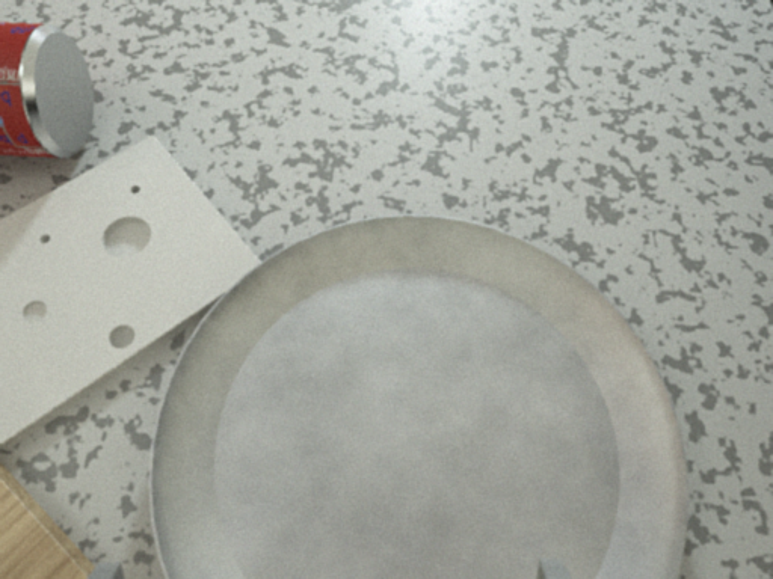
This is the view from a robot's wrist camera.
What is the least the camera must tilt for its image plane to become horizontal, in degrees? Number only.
26
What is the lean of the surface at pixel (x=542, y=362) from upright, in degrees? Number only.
90
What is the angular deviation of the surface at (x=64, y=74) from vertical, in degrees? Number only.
0
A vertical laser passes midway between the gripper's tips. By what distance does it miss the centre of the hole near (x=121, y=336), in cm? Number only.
17
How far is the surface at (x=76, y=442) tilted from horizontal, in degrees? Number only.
0
